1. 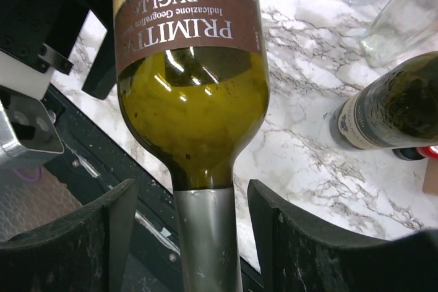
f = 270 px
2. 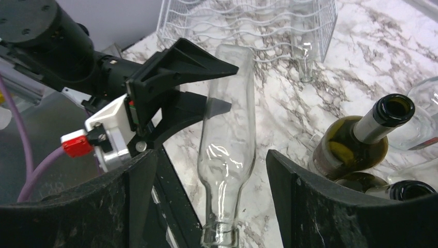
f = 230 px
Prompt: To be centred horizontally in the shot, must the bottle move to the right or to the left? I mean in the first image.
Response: left

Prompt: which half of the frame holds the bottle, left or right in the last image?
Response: right

